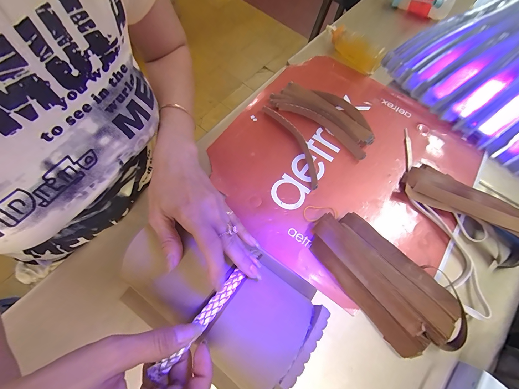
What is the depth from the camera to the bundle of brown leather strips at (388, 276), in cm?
32.0
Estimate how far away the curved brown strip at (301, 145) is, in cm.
40.7
